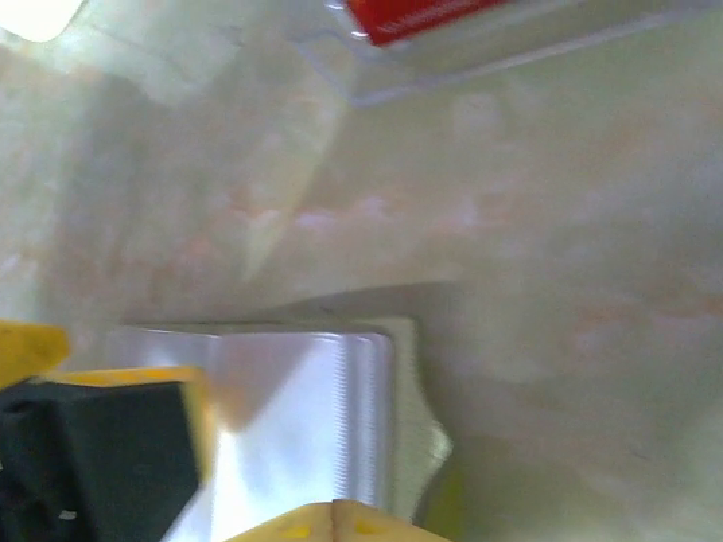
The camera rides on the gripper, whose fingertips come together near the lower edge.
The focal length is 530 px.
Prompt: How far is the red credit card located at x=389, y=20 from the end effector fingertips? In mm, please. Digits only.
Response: 134

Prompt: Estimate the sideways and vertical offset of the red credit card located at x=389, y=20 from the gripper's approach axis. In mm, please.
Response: 17 right; 88 up

